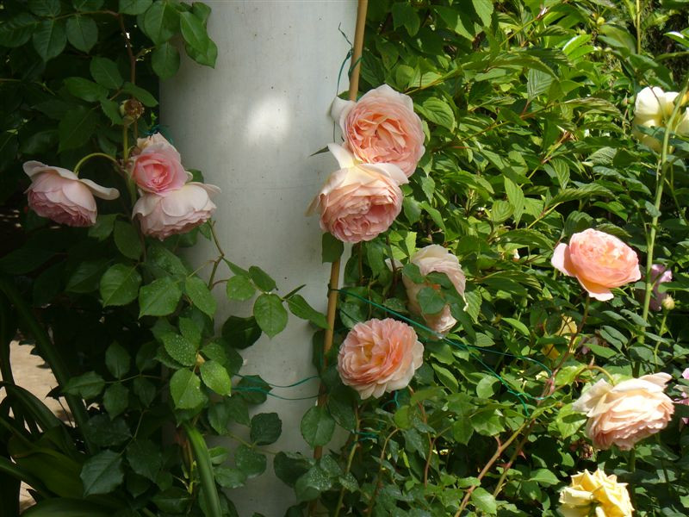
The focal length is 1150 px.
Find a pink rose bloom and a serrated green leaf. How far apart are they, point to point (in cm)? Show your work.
Pink rose bloom: pixel (359, 198), depth ≈ 120.4 cm
Serrated green leaf: pixel (270, 314), depth ≈ 121.7 cm
Gap across the image ≈ 15.4 cm
Depth gap = 121.7 - 120.4 = 1.3 cm
Total distance = sqrt(gap across the image^2 + depth gap^2) = sqrt(15.4^2 + 1.3^2) = 15.5 cm
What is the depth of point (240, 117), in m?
1.262
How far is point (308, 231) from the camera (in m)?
1.305
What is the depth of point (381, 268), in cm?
137.1
